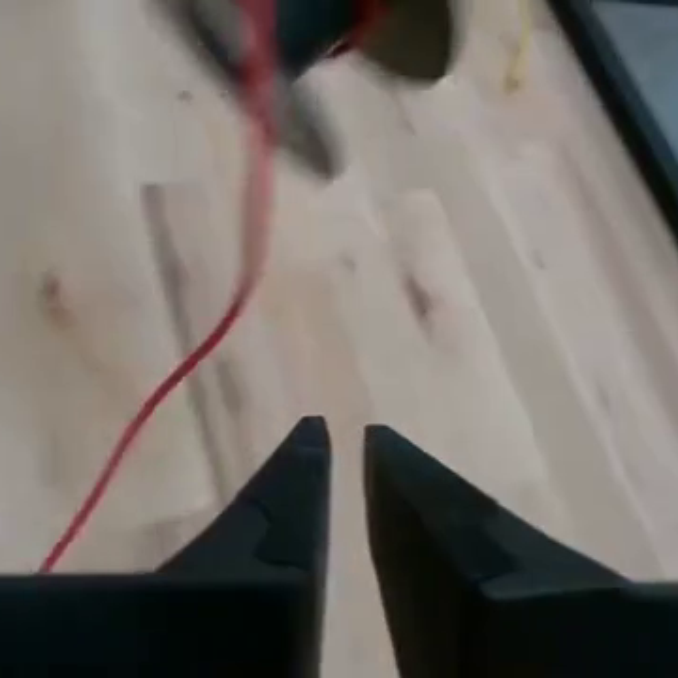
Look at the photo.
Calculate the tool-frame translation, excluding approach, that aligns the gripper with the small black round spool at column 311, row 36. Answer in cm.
0.7 centimetres to the left / 7.0 centimetres up

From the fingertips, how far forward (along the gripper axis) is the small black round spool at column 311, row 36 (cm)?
~3.4 centimetres

